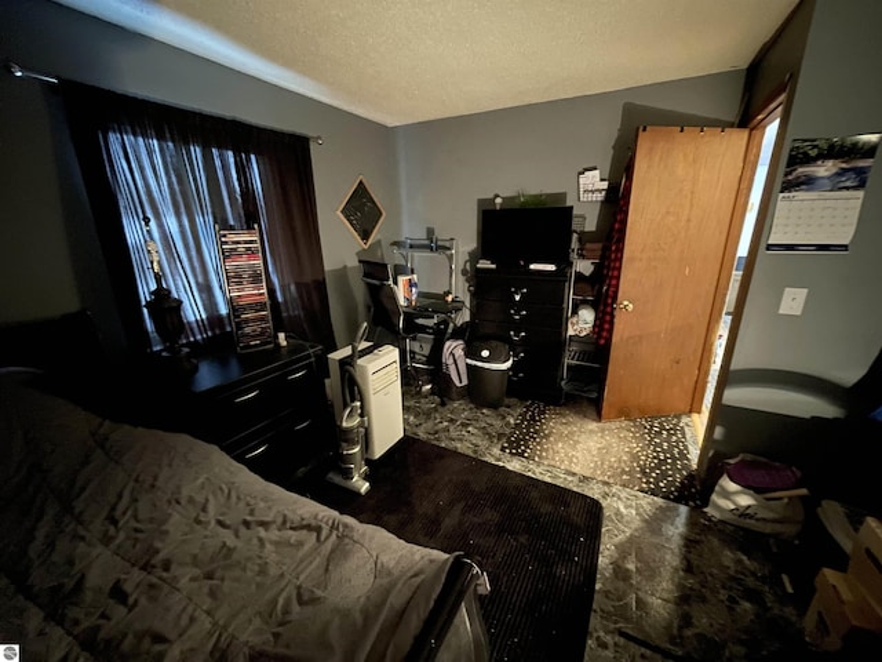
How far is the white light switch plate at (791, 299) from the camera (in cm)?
150.8
